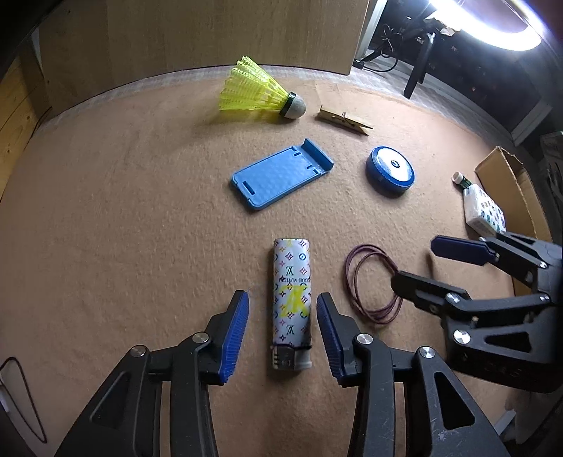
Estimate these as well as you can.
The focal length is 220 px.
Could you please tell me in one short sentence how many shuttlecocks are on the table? There is one shuttlecock on the table.
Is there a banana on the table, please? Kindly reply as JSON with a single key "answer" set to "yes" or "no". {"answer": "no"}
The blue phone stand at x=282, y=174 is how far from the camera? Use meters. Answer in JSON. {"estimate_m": 0.162}
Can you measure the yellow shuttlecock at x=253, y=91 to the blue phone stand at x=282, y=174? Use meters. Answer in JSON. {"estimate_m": 0.086}
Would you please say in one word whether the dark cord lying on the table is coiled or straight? Coiled
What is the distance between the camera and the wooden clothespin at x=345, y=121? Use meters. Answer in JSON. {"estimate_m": 0.198}
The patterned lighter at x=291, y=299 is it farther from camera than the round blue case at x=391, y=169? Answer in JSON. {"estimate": false}
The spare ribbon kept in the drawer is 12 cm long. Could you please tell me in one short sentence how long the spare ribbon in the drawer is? The spare ribbon is 12 cm long.
